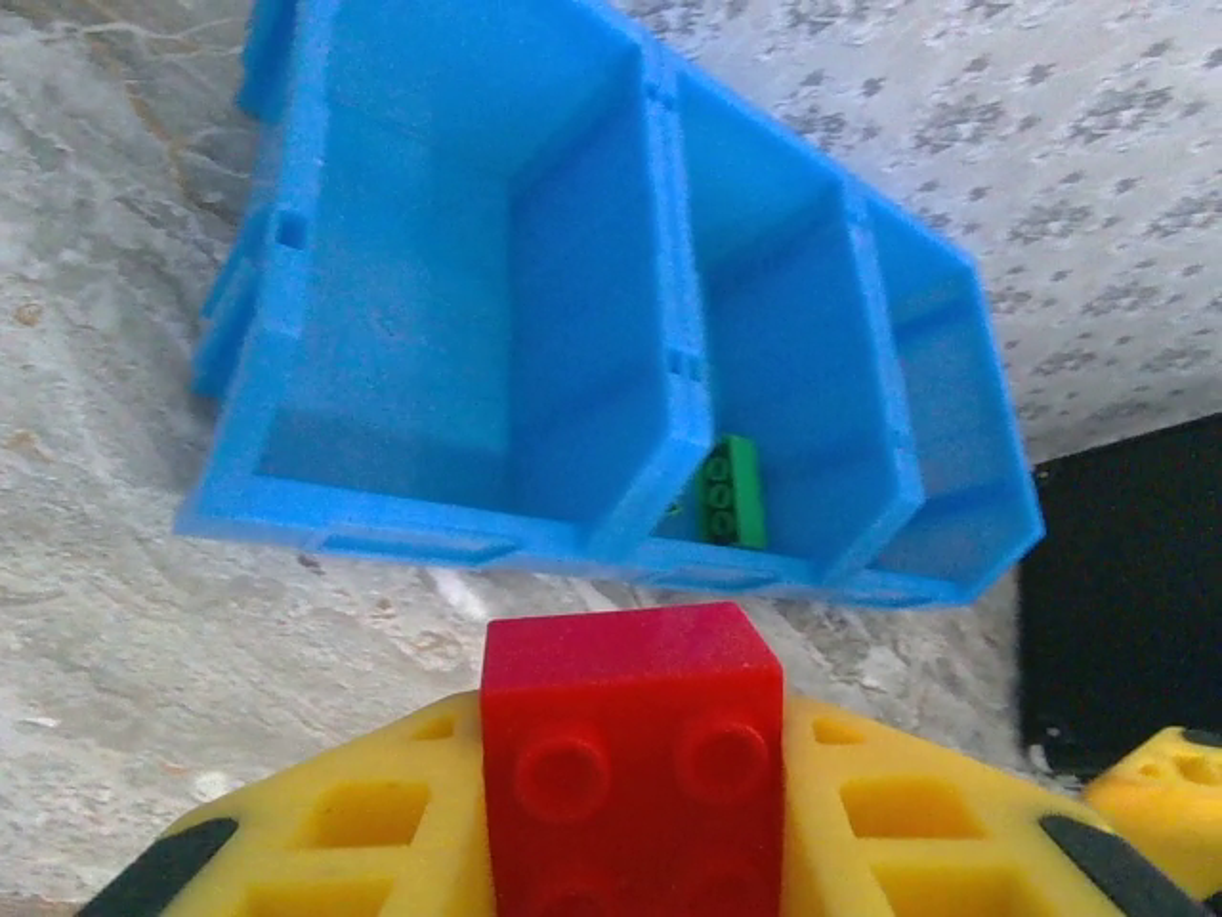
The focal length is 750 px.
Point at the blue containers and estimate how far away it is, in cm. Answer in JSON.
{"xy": [440, 520], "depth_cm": 26.9}
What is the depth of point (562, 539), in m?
0.300
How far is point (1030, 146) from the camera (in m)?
0.445
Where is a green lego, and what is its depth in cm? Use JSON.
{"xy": [730, 493], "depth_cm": 41.3}
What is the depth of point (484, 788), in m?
0.069
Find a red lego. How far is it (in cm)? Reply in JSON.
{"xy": [631, 755], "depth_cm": 7.5}
